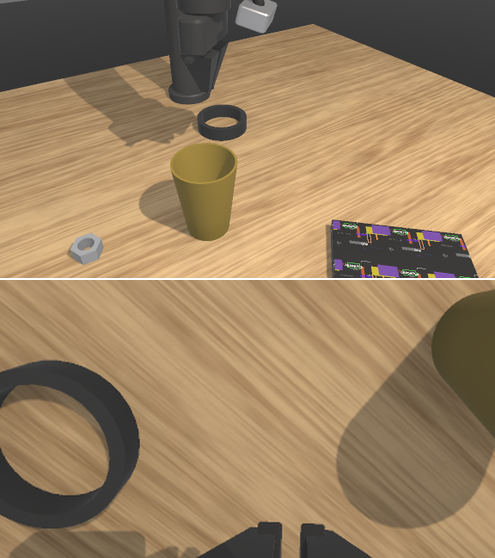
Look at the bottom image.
Q1. Compute the depth of pixel column 130, row 334 in camera coordinates. Round it. Tell me briefly.
A1. That's 25 cm.

Q2. Check whether the distance from the camera to pixel column 171, row 308 exceeds 50 cm.
A2. no

Q3. How much distance separates the camera from pixel column 145, row 417? Round it. Tell me briefly.
A3. Looks like 27 cm.

Q4. What distance is pixel column 440, row 460 from the camera at? Round it. Tell me briefly.
A4. Pixel column 440, row 460 sits about 26 cm away.

